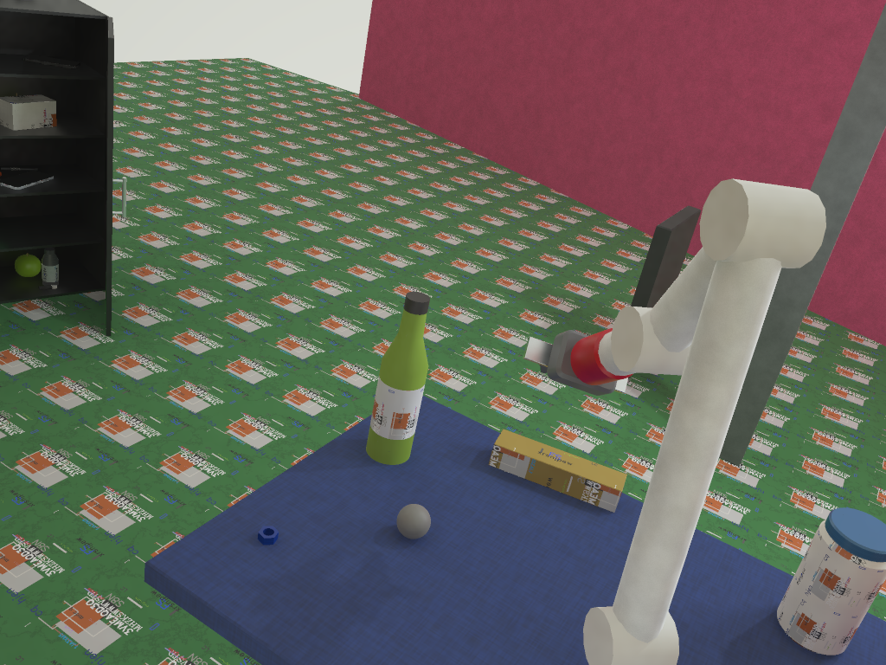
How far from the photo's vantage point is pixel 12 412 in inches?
79.58

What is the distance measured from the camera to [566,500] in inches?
42.39

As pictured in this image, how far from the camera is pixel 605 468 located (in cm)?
109.6

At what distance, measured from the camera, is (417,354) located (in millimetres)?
1012

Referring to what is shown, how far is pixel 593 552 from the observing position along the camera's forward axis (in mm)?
993

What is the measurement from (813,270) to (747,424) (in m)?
0.495

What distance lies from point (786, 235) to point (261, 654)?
1.974ft

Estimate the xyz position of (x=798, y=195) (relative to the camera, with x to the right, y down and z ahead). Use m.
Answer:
(0.250, -0.096, 0.574)

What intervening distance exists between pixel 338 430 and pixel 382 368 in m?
1.227

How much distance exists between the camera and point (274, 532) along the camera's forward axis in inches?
35.56

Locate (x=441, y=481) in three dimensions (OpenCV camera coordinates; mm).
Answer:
(-2, 194, 1060)

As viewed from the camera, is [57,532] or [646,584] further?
[57,532]

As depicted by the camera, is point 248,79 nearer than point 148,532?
No

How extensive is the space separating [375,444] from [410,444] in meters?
0.046

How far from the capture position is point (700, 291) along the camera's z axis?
633 millimetres

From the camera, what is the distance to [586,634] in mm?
740

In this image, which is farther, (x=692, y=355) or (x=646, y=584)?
(x=646, y=584)
